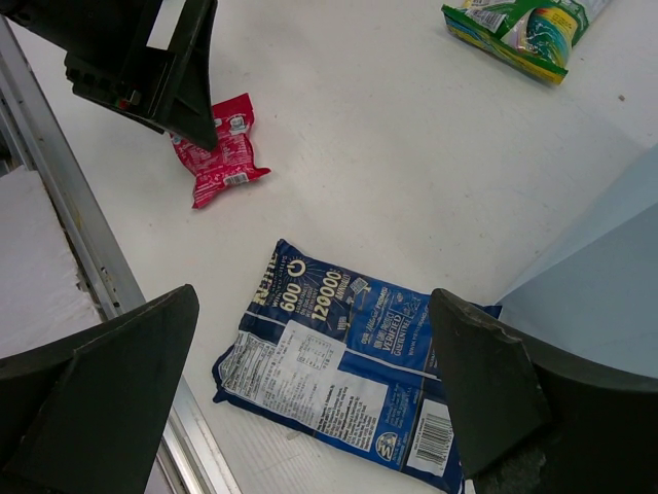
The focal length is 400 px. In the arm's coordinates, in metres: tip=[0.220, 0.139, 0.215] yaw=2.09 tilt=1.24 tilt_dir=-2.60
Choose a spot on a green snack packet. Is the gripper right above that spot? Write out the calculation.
Green snack packet: pixel (533, 35)
Where the gripper would land: (340, 350)
Gap right in the image ≈ 0.183 m
Gap up in the image ≈ 0.281 m
Image right, in the arm's axes = (cos(yaw), sin(yaw)) = (cos(2.09), sin(2.09)) = (-0.496, 0.868)
Image up, in the arm's axes = (-sin(yaw), cos(yaw)) = (-0.868, -0.496)
Move = gap right × image right + gap up × image up = 0.183 × (-0.496, 0.868) + 0.281 × (-0.868, -0.496) = (-0.335, 0.019) m
New position = tip + move = (0.220, 0.139) + (-0.335, 0.019) = (-0.115, 0.158) m
Length of the move = √((-0.335)² + 0.019²) = 0.336 m
Lined up (within 0.02 m)? 0.336 ≥ 0.02, so no
